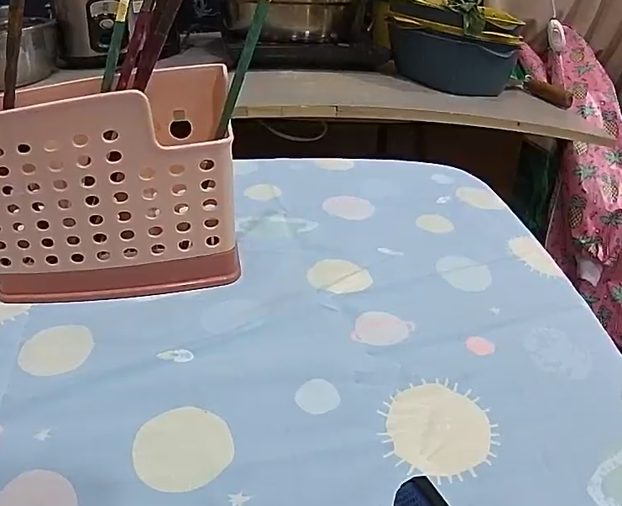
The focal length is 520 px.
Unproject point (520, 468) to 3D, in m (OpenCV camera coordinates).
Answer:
(0.118, 0.106, 0.246)

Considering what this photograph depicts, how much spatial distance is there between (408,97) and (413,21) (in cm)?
13.5

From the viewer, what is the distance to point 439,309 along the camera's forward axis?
35.4 cm

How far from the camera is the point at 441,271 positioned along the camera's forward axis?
396 millimetres

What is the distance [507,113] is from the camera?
2.467 ft

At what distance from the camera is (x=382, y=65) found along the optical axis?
34.93 inches

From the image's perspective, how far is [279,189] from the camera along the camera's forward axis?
0.50m

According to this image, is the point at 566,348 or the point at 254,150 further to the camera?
the point at 254,150

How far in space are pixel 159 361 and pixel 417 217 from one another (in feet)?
0.90

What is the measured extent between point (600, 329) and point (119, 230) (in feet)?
1.17

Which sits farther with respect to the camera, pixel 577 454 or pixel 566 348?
pixel 566 348

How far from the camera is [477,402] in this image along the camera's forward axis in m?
0.28

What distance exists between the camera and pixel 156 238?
0.34 metres

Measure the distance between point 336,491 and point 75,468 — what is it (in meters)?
0.13

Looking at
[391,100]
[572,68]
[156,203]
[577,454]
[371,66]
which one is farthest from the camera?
[572,68]

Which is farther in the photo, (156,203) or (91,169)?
(156,203)

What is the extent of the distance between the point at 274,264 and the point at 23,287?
0.616ft

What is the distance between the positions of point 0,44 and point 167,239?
668mm

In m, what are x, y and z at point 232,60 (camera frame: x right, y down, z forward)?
(-0.125, -0.351, 0.892)

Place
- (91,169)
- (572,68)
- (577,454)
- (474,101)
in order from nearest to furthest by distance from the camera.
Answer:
(577,454)
(91,169)
(474,101)
(572,68)

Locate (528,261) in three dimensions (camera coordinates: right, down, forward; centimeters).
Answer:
(18.8, 0.1, 42.1)

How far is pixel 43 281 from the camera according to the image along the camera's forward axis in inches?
13.22

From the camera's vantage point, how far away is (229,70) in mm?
831
